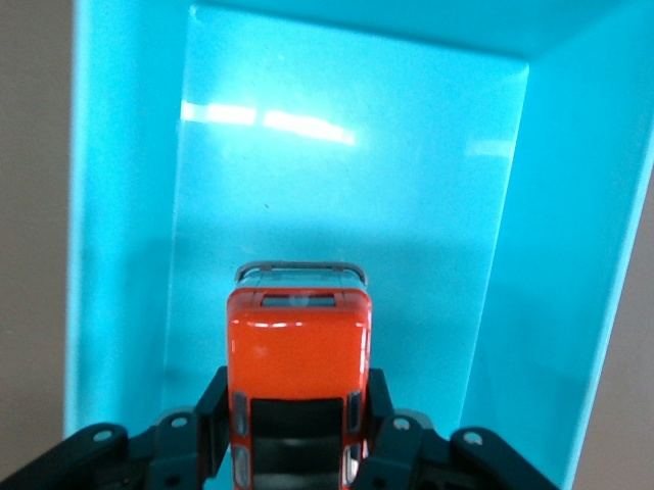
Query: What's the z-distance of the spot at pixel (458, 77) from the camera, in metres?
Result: roughly 0.254 m
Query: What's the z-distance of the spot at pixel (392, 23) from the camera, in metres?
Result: roughly 0.232 m
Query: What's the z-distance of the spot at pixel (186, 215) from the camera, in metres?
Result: roughly 0.252 m
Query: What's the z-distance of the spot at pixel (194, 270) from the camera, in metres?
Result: roughly 0.258 m
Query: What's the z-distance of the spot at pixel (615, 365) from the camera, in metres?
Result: roughly 0.302 m
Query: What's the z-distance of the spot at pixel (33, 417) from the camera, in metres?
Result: roughly 0.264 m
